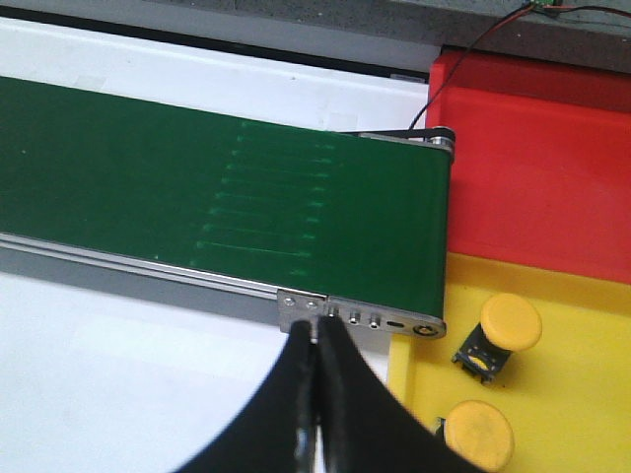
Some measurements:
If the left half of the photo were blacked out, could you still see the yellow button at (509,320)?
yes
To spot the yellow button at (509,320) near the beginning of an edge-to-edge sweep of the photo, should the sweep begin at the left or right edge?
right
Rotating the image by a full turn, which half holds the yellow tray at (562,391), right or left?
right
